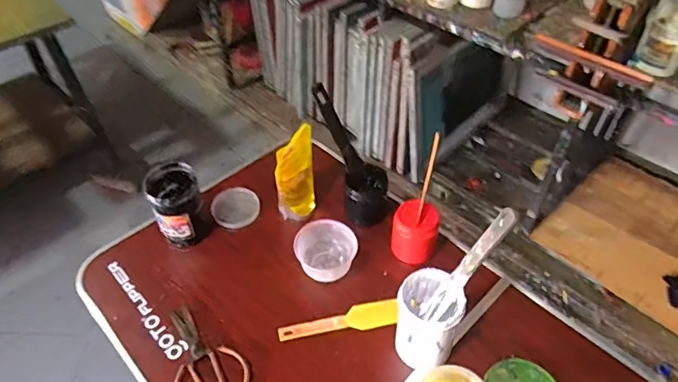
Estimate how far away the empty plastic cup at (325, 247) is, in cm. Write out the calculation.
Endpoints: (293, 247), (358, 247)
Real span ≈ 12.5 cm
Span in the image = 358 − 293 = 65 px
Focal length ≈ 480 px
Depth = focal length × real span ÷ span in the image = 480 × 12.5 ÷ 65 = 92.3 cm
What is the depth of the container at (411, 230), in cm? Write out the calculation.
Endpoints: (414, 198), (414, 265)
Real span ≈ 12.6 cm
Span in the image = 265 − 198 = 67 px
Depth = focal length × real span ÷ span in the image = 480 × 12.6 ÷ 67 = 90.3 cm
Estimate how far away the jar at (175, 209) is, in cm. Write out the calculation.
Endpoints: (158, 163), (194, 242)
Real span ≈ 16.6 cm
Span in the image = √((194 − 158)² + (242 − 163)²) = 87 px
Depth = focal length × real span ÷ span in the image = 480 × 16.6 ÷ 87 = 91.6 cm
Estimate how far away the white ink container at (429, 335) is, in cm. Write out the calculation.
Endpoints: (430, 267), (430, 365)
Real span ≈ 15.6 cm
Span in the image = 365 − 267 = 98 px
Depth = focal length × real span ÷ span in the image = 480 × 15.6 ÷ 98 = 76.4 cm
